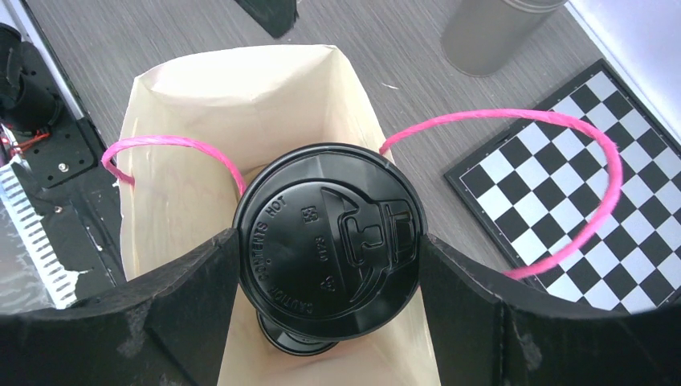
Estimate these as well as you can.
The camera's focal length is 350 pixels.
depth to pixel <78, 26> (cm) = 48
farther target (pixel <257, 228>, pixel <572, 133>) = pixel <572, 133>
lens-to-pixel <410, 110> distance (cm) = 49
pixel <239, 256> compared to pixel <98, 317>, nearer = pixel <98, 317>
